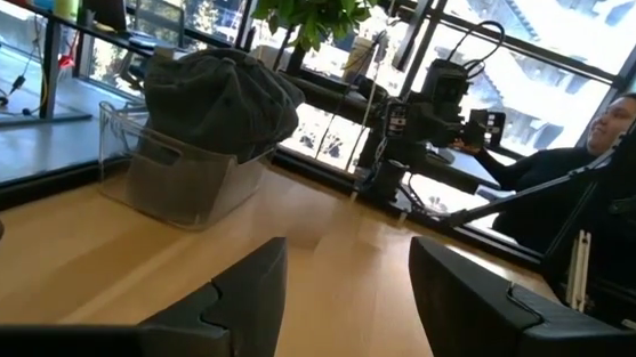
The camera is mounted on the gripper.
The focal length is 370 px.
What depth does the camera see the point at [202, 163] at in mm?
406
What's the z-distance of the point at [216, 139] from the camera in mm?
423
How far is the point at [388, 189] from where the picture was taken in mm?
754
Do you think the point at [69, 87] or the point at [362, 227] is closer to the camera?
point at [362, 227]
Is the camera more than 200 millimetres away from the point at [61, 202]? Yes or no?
yes
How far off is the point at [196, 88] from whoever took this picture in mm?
430
